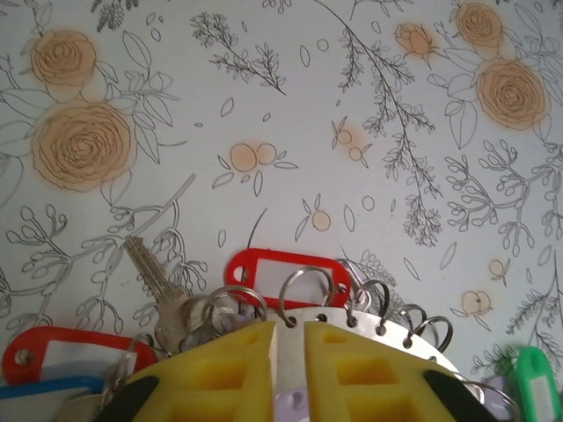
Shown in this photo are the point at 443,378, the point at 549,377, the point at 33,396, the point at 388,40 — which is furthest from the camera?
the point at 388,40

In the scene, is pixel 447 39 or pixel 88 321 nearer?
pixel 88 321

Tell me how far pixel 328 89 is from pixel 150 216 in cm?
9.7

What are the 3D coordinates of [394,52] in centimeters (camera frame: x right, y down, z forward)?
(5.4, -7.9, 16.8)

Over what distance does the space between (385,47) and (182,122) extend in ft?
0.346

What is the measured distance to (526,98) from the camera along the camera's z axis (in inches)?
6.78

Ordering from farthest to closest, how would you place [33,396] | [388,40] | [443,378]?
1. [388,40]
2. [33,396]
3. [443,378]

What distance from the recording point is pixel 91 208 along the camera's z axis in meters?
0.135

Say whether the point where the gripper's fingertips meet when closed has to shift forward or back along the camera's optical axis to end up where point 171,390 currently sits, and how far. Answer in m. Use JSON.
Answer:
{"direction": "back", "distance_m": 0.033}

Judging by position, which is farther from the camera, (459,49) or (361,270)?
(459,49)

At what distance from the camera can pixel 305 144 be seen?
152 millimetres

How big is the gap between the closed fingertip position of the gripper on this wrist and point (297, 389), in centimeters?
3.2

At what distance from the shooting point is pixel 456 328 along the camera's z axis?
0.143m

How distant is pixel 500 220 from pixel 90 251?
17.6cm

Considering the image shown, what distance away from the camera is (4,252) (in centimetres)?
12.7

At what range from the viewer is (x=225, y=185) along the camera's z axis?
143mm

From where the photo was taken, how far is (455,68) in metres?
0.171

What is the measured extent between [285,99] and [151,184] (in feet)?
0.227

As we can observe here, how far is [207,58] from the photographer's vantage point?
0.155 metres

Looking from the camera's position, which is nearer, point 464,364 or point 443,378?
point 443,378

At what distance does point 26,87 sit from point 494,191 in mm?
211

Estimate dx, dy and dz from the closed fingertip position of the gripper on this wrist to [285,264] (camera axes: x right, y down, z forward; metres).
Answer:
(-0.001, -0.013, 0.046)

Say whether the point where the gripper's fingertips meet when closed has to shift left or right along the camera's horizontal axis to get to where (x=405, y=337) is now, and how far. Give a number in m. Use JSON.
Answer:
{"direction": "right", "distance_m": 0.044}

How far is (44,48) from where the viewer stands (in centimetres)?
14.6

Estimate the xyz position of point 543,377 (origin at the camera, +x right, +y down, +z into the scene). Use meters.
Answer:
(0.105, 0.067, 0.137)

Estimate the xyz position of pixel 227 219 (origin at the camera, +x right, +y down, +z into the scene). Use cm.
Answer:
(-2.3, 0.3, 14.0)
